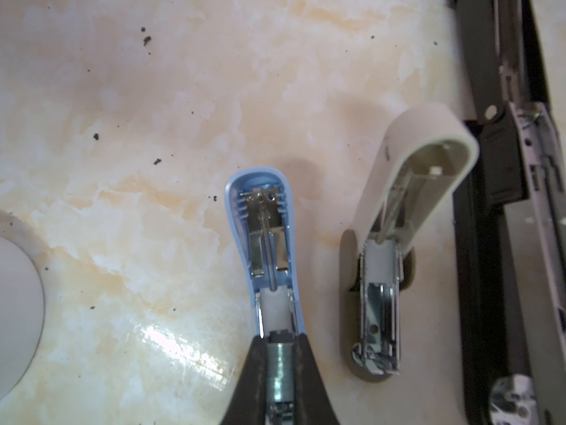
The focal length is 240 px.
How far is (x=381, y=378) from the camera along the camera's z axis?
0.366ft

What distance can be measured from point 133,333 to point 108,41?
0.170 m

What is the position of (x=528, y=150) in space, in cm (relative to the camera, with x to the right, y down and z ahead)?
(11.0, -2.6, 10.9)

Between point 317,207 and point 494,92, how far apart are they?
0.100m

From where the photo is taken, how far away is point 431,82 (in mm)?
145

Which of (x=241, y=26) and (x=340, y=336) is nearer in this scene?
(x=340, y=336)

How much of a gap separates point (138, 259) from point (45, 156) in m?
0.085

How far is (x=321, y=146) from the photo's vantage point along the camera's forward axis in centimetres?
13.9

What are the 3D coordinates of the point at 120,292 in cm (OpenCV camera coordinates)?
(-8.8, 4.0, 12.6)

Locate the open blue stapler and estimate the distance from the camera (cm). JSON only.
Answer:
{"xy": [263, 224], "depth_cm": 10.4}

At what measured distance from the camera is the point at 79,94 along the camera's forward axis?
0.146 m

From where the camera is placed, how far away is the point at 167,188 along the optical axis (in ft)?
0.445

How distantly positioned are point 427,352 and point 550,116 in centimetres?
11.8

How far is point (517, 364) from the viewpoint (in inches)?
4.22

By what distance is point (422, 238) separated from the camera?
0.426 feet

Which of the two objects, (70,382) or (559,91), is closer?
(70,382)

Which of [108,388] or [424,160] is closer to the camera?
[424,160]

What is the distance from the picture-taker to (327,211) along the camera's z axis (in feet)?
0.436
